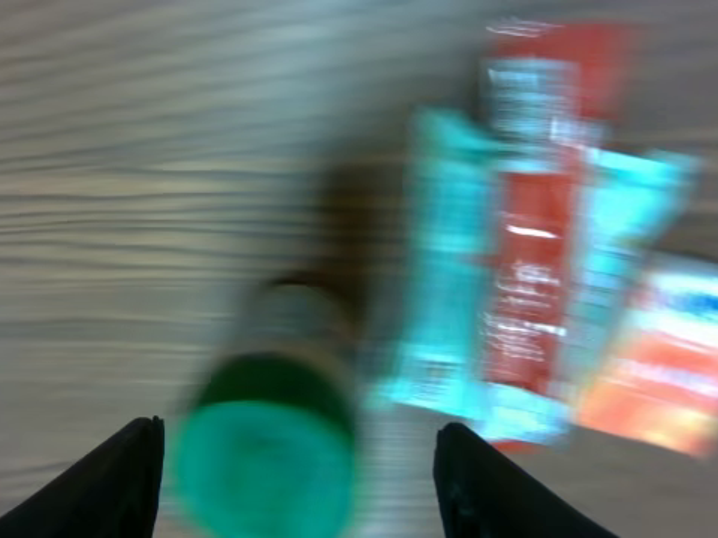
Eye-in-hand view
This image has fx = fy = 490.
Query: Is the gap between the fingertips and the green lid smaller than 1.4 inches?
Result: No.
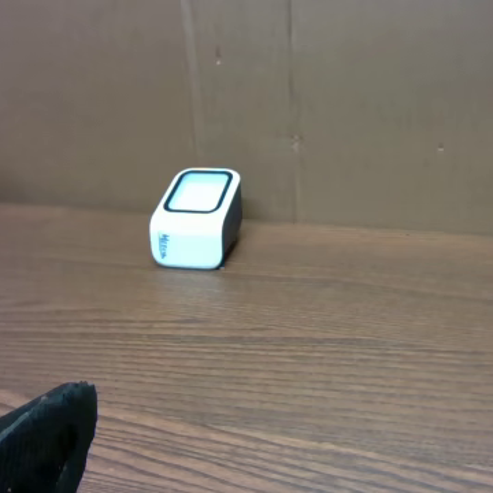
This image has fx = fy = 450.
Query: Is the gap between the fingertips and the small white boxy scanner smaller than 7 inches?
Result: No.
